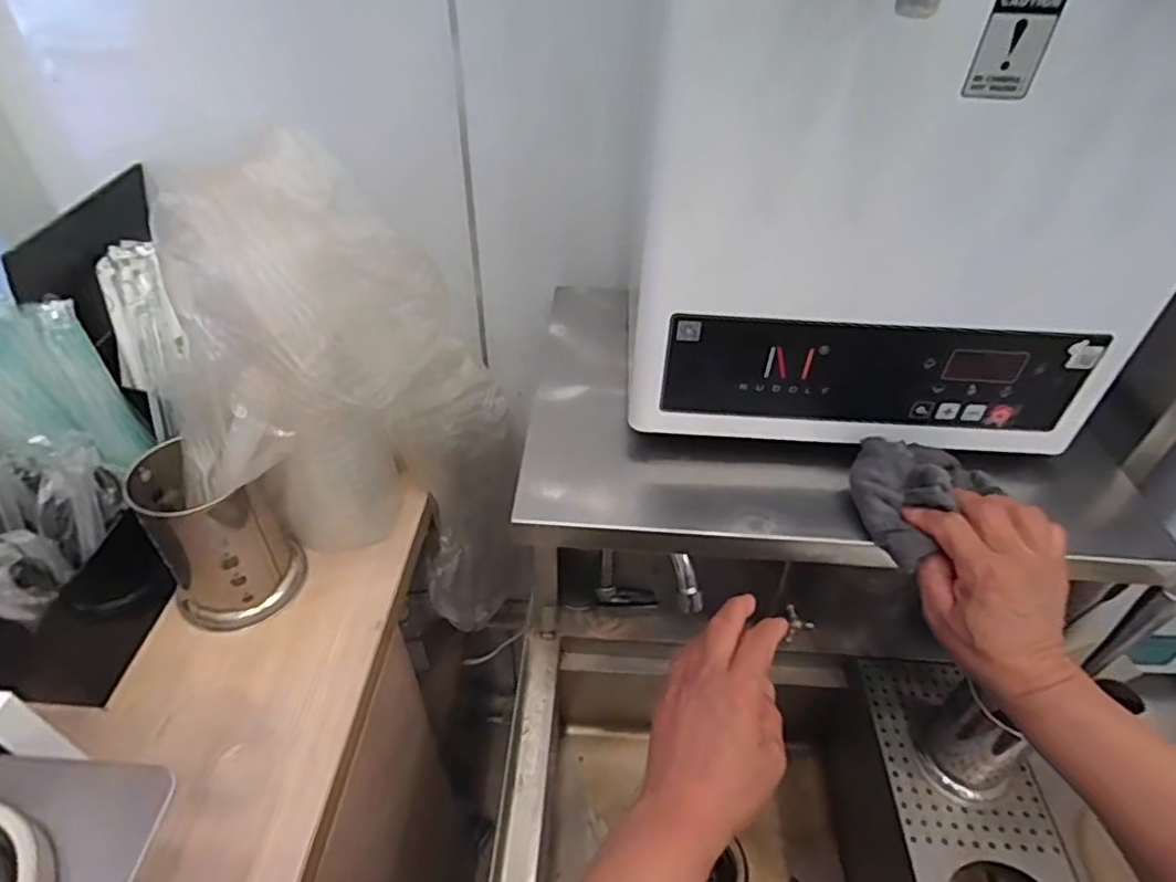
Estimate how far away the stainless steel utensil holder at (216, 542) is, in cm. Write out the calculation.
Opposite edges: (170, 439), (261, 621)
Real size ≈ 19.5 cm
Size in pixels = sqrt((261 - 170)^2 + (621 - 439)^2) = 203 px
Focal length ≈ 660 px
Distance = focal length * real size / size in pixels = 660 * 19.5 / 203 = 63.4 cm
